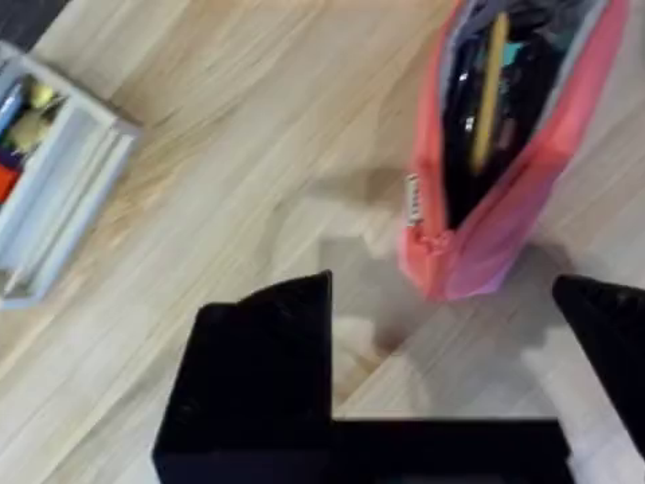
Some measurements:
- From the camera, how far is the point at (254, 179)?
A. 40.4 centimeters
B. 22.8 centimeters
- A
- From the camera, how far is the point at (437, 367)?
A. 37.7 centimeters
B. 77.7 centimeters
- A
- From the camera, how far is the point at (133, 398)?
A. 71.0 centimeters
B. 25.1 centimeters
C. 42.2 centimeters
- C
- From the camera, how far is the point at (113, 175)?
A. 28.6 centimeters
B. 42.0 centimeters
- B
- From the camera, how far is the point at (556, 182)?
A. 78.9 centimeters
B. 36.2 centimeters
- B
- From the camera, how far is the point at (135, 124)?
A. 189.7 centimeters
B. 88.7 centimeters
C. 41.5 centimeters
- C
